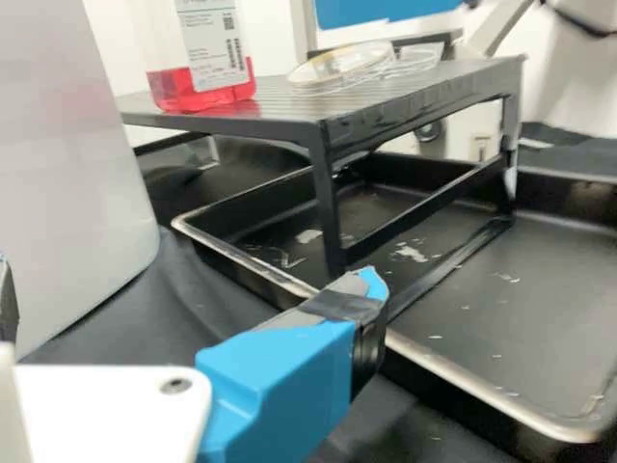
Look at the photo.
<question>Let me know the depth of the shallow metal tray at (540, 414).</question>
<answer>0.177m</answer>
<question>Let me know the depth of point (249, 205).</question>
<answer>0.472m</answer>
<question>Let me know the depth of point (167, 215).</question>
<answer>0.569m</answer>
<question>Let me know the depth of point (345, 114).</question>
<answer>0.232m</answer>
<question>Let me know the depth of point (214, 246).</question>
<answer>0.371m</answer>
